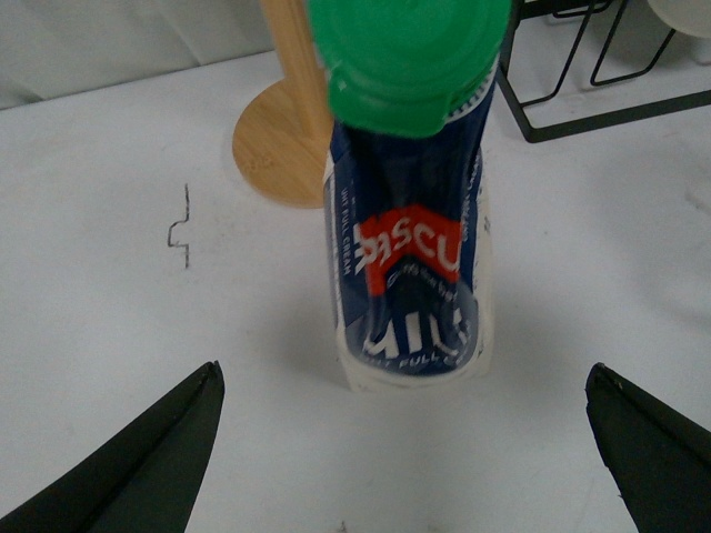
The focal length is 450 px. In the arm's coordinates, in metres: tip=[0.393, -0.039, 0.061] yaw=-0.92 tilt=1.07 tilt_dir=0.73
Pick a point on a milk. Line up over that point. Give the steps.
Milk: at (406, 255)
Going straight down, the gripper lands at: (405, 460)
Offset right in the image: about 0.004 m
Offset up in the image: about 0.018 m
Image right, in the arm's axes = (cos(yaw), sin(yaw)) = (cos(-0.92), sin(-0.92)) = (0.606, -0.796)
Image up, in the arm's axes = (-sin(yaw), cos(yaw)) = (0.796, 0.606)
Move = offset right * image right + offset up * image up = 0.004 * (0.606, -0.796) + 0.018 * (0.796, 0.606) = (0.017, 0.008) m
Target = tip + move = (0.393, -0.039) + (0.017, 0.008) = (0.410, -0.031) m
Length of the move = sqrt(0.017^2 + 0.008^2) = 0.019 m
Lined up before the move (within 0.02 m)? 0.019 < 0.02, so yes
